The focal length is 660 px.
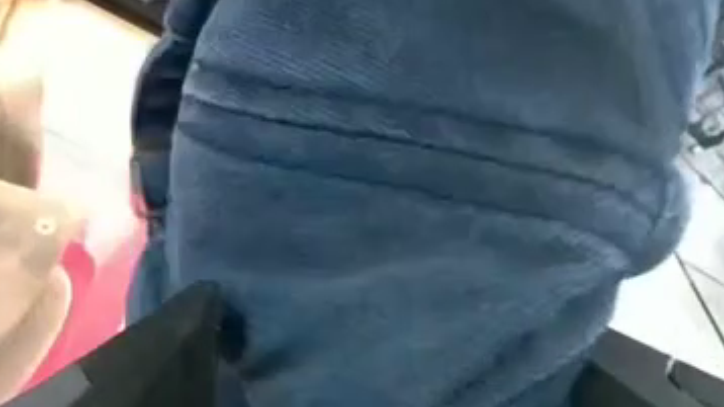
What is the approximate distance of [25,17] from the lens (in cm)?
48.3

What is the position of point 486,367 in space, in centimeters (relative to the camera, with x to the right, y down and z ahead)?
(1.5, 2.0, 8.1)

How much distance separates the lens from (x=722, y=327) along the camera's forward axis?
384.2cm

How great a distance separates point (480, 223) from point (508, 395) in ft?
0.069

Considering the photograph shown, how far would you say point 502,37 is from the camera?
8.4 cm

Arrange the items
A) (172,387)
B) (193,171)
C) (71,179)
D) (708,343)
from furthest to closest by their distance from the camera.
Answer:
(708,343) → (71,179) → (193,171) → (172,387)

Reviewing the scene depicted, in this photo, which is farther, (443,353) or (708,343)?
(708,343)

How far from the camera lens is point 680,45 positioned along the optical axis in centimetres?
8.6

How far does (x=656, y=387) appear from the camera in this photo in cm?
7.1

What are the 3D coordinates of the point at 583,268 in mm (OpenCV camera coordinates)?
(27, 8, 83)

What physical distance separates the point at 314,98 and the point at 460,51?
0.020 meters

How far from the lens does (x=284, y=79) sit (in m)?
0.089

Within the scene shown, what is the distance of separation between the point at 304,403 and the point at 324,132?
0.124 feet

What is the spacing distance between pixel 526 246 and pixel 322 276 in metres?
0.028

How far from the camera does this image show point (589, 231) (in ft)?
0.277

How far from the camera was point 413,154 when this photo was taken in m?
0.086

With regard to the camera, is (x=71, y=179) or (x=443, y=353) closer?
(x=443, y=353)

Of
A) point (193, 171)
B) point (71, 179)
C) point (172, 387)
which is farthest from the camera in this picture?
point (71, 179)

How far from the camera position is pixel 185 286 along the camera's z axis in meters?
0.105

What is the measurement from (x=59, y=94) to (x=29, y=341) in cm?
25.4

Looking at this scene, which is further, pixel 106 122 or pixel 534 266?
pixel 106 122

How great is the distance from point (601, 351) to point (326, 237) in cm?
3.7

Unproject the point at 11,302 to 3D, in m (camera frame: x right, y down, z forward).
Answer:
(-0.140, 0.040, 0.248)
